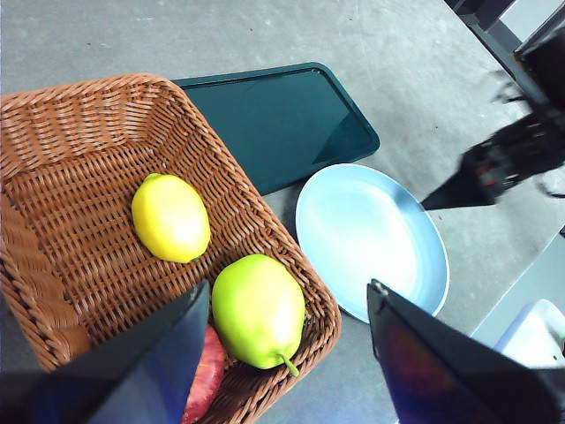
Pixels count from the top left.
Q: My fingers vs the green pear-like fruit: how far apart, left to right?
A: 2.1 centimetres to the left
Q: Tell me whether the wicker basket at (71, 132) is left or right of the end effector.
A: Left
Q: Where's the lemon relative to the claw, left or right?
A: Left
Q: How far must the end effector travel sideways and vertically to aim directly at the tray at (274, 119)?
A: 1.7 centimetres to the left, then 0.7 centimetres up
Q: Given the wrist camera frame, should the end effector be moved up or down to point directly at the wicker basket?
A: Up
